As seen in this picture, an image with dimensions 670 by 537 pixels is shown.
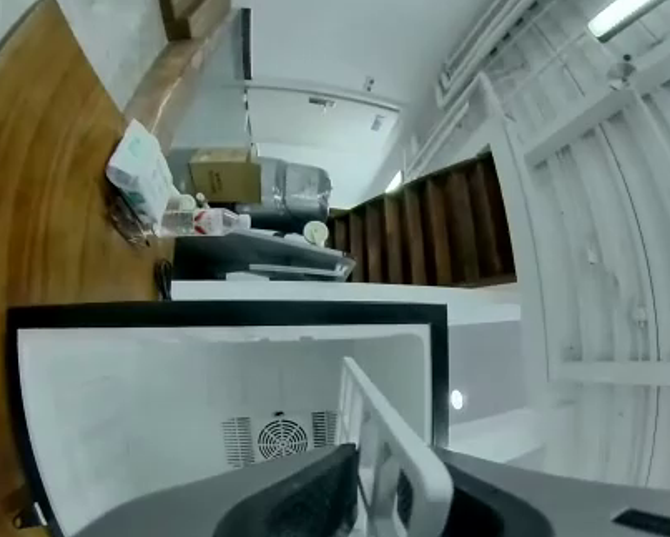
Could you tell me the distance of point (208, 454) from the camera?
33.3cm

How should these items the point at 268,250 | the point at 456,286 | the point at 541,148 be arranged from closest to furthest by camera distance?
1. the point at 268,250
2. the point at 541,148
3. the point at 456,286

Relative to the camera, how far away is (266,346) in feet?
1.272

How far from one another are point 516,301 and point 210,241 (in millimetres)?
2038

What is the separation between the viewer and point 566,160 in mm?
1471

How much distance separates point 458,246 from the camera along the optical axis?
7.569 feet

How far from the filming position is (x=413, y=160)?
3.519 meters

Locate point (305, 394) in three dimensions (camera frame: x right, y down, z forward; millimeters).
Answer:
(-55, 208, 386)

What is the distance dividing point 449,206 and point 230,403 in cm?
267.3

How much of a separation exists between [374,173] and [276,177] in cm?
275.3

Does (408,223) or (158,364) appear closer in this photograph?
(158,364)

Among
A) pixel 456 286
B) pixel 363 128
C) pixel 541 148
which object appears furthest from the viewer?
pixel 363 128

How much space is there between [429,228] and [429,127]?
172.8 cm

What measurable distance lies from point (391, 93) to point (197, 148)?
251.7cm

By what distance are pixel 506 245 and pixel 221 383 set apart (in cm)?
232.8

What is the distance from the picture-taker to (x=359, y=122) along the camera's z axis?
11.538 feet

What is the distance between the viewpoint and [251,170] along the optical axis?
5.819ft

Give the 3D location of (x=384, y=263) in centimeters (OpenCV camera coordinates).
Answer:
(57.4, -6.7, 291.1)

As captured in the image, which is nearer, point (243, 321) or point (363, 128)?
point (243, 321)

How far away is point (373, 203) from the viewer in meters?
3.140

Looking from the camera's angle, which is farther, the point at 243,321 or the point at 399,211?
the point at 399,211

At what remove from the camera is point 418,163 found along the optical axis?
3.387m

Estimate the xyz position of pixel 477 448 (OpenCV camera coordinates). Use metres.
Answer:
(0.742, 0.925, 0.961)
